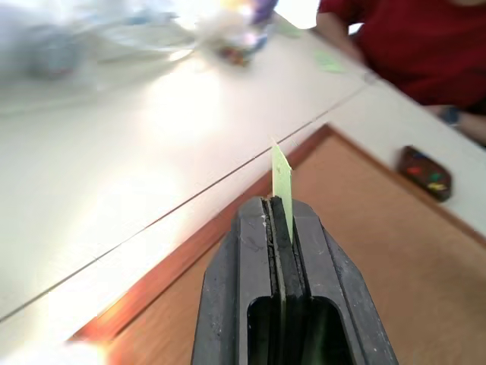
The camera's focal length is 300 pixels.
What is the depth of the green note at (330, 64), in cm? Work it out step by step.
Actual span ≈ 7.2 cm
Edges: (315, 55), (342, 72)
Span in pixels = √((342 - 315)² + (72 - 55)²) = 32 px
Distance = focal length × actual span / span in pixels = 300 × 7.2 / 32 = 67.5 cm
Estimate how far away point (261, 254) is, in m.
0.068
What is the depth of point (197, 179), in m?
0.306
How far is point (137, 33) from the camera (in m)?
0.397
